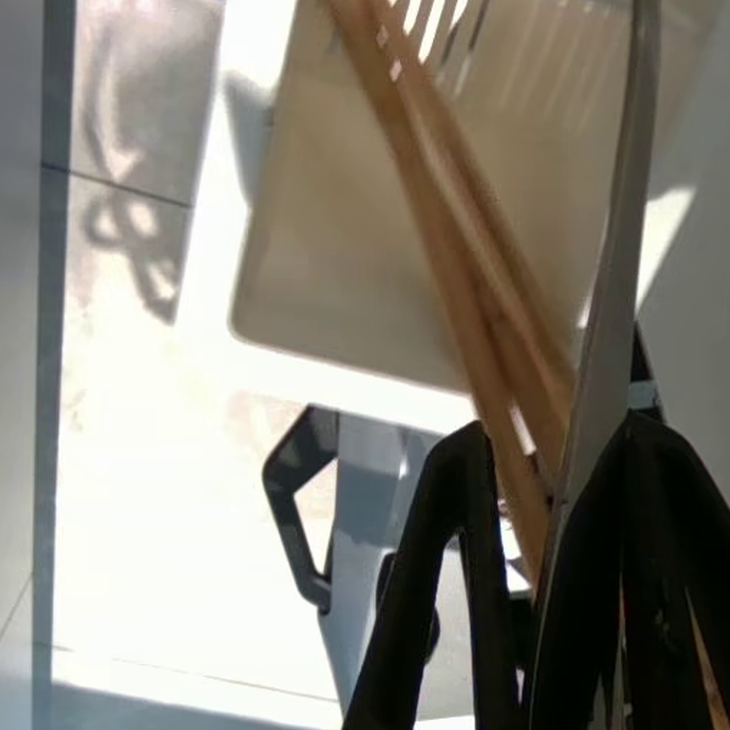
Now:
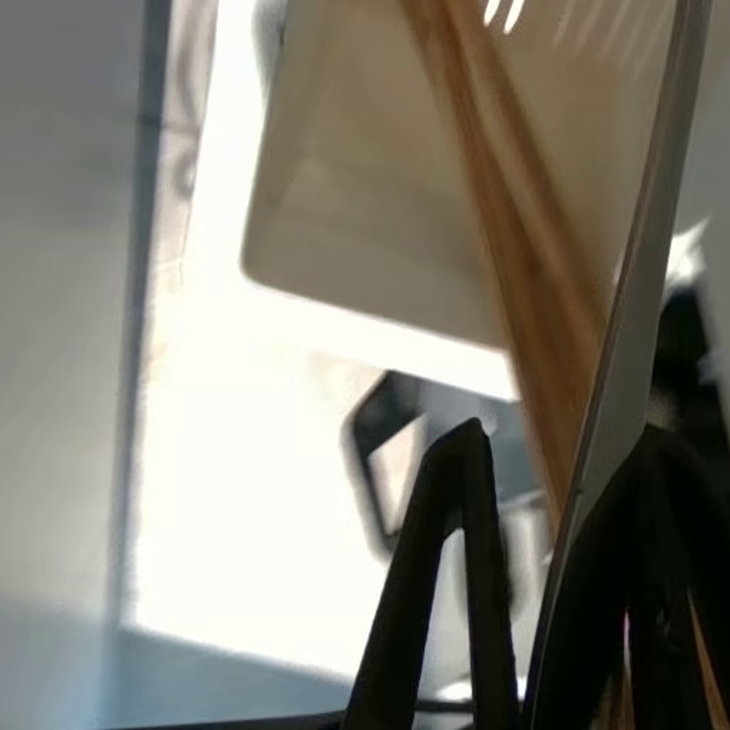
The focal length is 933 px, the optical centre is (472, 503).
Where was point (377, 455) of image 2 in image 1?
[300, 496]
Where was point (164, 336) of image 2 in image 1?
[80, 384]
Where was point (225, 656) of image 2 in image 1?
[157, 707]
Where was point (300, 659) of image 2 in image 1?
[239, 710]
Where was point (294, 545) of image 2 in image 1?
[224, 591]
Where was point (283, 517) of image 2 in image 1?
[211, 562]
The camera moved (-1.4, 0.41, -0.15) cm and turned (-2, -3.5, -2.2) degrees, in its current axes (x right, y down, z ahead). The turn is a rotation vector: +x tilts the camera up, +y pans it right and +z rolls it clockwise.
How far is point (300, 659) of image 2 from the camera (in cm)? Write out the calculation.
Same point in image 1: (239, 710)
Lens distortion: small
Corrected for the turn = (239, 710) rotated by (2, 3.5, 2.2) degrees = (293, 666)
Disparity in x = 293 - 300 = -7 px, too small to triangulate
Depth ≈ 129.3 cm
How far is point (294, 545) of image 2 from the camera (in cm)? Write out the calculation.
Same point in image 1: (224, 591)
Lens distortion: small
Corrected for the turn = (224, 591) rotated by (2, 3.5, 2.2) degrees = (282, 549)
Disparity in x = 282 - 294 = -12 px
Pixels from centre = 282 - 472 = -190 px
Depth = (focal length · move right - pixels from centre · move ahead) / disparity = (933 · (-1.4) - (-190) · (-0.15)) / (-12) = (-1306.2 - 28.5) / (-12) = -1334.7 / (-12) = 111.2 cm
